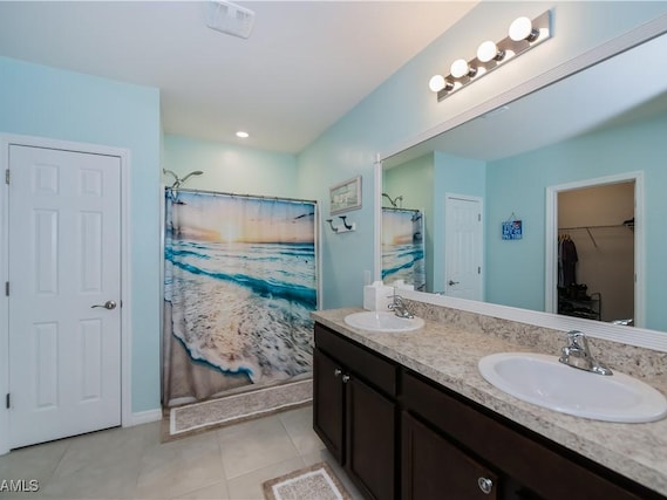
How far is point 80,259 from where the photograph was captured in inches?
79.4

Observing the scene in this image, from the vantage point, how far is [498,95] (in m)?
1.34

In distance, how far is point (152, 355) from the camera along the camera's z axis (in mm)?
2209

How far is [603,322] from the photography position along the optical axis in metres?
1.03

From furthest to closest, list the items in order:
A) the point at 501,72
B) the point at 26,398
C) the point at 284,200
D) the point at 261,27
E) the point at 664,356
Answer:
the point at 284,200 > the point at 26,398 > the point at 261,27 > the point at 501,72 > the point at 664,356

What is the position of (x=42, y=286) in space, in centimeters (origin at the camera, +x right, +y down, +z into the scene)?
(-192, 24, 194)

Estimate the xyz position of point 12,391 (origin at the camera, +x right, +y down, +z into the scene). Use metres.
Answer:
(-2.04, 0.90, 1.86)

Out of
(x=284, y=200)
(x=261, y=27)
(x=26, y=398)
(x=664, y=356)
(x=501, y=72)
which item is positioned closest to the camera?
(x=664, y=356)

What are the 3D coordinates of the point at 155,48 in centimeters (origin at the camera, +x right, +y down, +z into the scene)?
(-107, -121, 177)

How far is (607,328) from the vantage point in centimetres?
101

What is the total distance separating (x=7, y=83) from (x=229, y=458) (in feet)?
8.95

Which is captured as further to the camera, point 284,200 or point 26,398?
point 284,200

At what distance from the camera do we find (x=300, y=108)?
2.49m

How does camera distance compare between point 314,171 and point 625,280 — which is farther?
point 314,171

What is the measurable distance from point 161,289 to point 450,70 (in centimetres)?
252

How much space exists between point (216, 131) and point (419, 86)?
2.10m

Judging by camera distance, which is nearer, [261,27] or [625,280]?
[625,280]

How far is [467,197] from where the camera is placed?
5.14ft

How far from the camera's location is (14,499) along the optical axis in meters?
1.47

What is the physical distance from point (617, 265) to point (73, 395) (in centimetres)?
307

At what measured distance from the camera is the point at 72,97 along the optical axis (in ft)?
6.56

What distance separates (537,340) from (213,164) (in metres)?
3.29

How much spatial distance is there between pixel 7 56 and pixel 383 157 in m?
2.48
